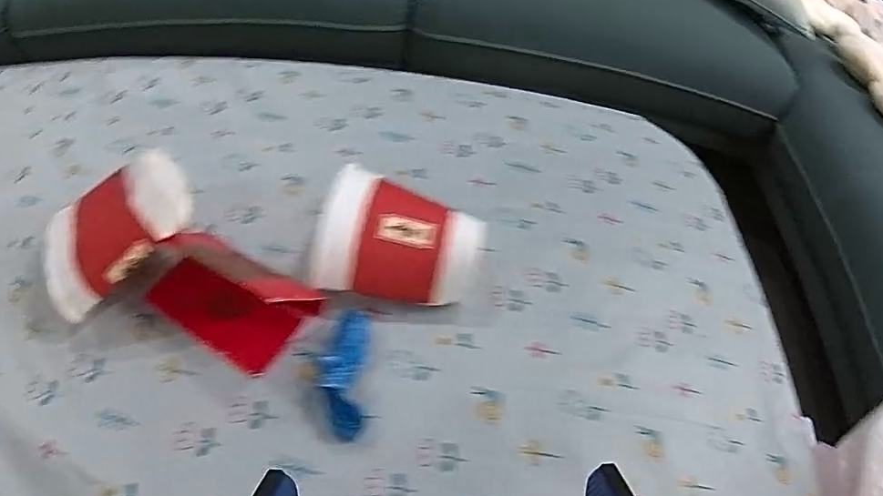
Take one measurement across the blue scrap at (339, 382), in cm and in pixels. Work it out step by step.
True size ≈ 6.7 cm
Opposite edges: (336, 437), (345, 310)
Apparent size = sqrt((345 - 336)^2 + (437 - 310)^2) = 127 px
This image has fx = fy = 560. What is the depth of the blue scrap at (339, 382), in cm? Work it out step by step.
Depth = focal length * true size / apparent size = 560 * 6.7 / 127 = 29.5 cm
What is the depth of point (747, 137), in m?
0.89
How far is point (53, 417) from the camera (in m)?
0.24
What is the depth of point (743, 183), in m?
1.13
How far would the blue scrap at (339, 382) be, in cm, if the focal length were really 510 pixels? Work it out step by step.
Depth = focal length * true size / apparent size = 510 * 6.7 / 127 = 26.9 cm
